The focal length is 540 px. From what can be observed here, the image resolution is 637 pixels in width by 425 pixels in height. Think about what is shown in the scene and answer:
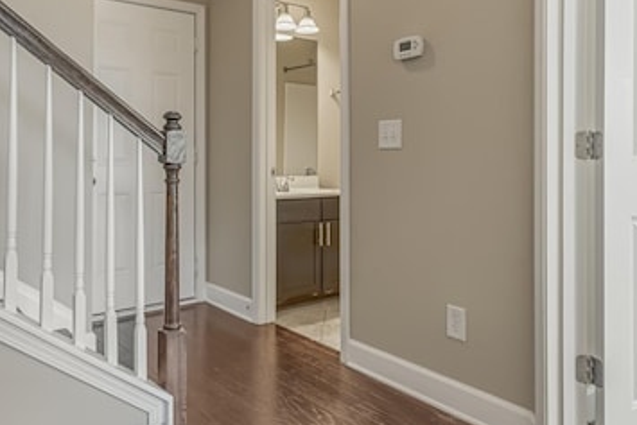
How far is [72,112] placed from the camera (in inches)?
99.2

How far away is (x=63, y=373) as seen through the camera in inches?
65.2

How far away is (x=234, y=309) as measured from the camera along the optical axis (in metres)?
3.71

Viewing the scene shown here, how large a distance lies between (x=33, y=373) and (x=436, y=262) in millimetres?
1643

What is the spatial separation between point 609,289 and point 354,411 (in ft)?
3.61

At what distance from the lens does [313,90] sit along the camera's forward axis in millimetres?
4719

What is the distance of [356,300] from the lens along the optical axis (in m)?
2.86

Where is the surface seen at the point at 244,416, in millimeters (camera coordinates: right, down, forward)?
(-316, 844, 2282)

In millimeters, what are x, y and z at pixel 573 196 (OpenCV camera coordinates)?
(848, -62, 1933)

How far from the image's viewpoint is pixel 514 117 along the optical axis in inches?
83.0

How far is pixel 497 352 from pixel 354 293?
829mm

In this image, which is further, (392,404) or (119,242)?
(119,242)

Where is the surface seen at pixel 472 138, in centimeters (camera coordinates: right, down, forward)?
(62, -31, 226)

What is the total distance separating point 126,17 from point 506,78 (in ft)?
8.27

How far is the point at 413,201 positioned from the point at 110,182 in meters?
1.37

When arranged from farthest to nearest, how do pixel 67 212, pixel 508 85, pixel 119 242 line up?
pixel 119 242 > pixel 67 212 > pixel 508 85

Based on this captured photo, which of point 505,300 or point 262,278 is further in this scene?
point 262,278

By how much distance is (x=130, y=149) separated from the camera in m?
3.41

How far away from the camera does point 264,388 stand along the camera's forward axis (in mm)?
2580

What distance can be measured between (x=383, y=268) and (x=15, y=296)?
5.51ft

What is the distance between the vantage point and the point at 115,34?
339 cm

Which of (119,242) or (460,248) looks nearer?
(460,248)

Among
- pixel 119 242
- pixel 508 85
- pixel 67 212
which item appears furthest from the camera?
pixel 119 242
